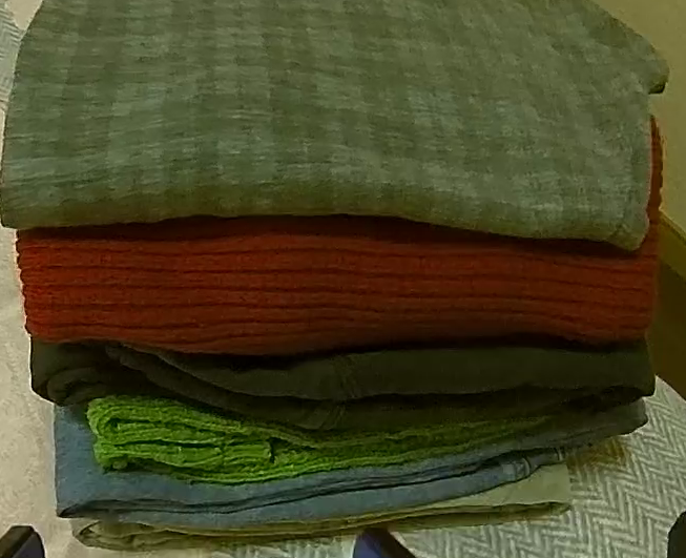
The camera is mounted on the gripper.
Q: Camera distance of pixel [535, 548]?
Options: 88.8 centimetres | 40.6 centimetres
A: 40.6 centimetres
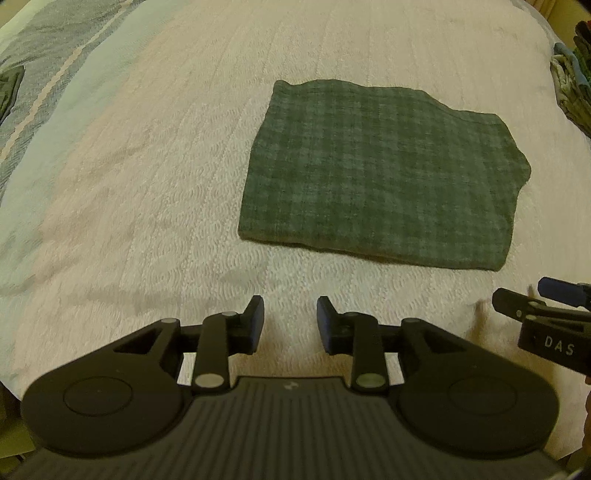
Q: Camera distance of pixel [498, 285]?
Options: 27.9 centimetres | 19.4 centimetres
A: 19.4 centimetres
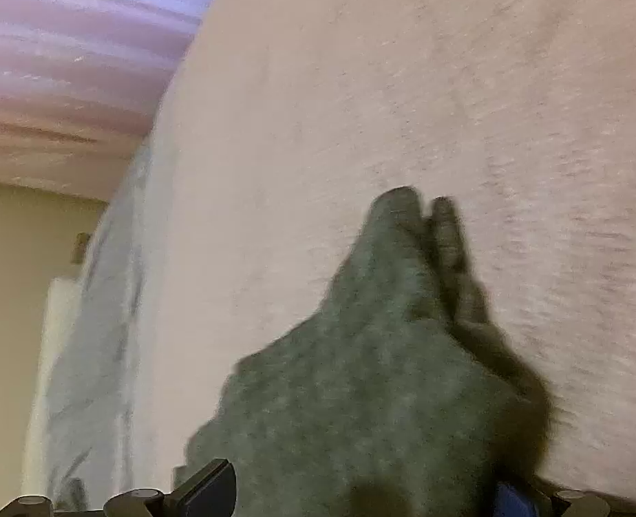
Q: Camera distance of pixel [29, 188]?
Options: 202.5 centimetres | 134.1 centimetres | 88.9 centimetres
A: 202.5 centimetres
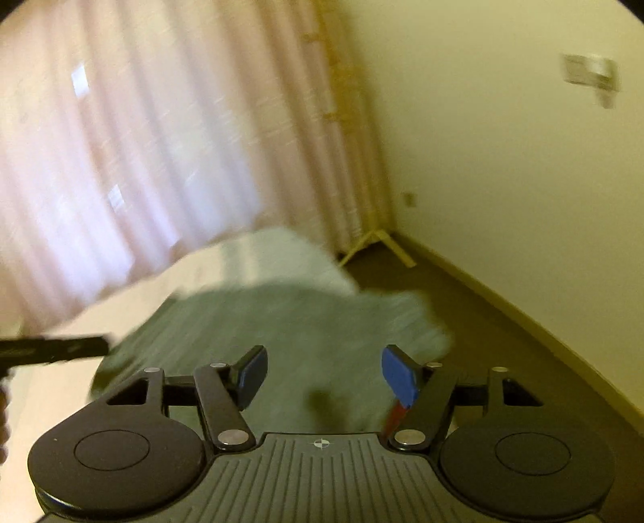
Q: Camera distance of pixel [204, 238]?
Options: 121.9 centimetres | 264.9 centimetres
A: 121.9 centimetres
